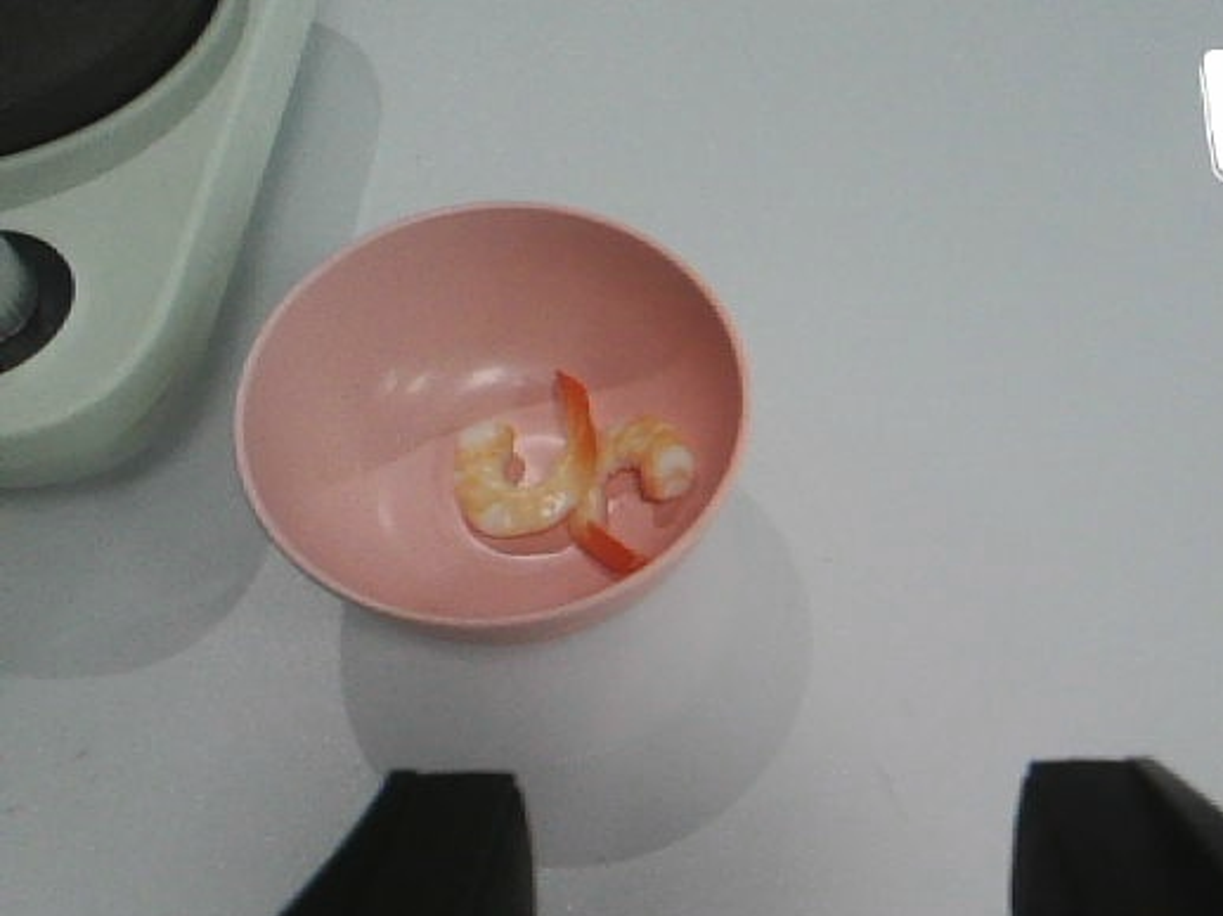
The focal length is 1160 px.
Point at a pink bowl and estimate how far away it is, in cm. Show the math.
Position in the image: (443, 323)
Opposite edges: (422, 622), (560, 209)
Apparent span = √((560 − 422)² + (622 − 209)²) = 435 px
True span ≈ 12.5 cm
Depth = focal length × true span ÷ apparent span = 1160 × 12.5 ÷ 435 = 33.3 cm
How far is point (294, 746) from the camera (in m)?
0.326
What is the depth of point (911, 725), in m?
0.339
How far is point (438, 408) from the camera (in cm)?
35.5
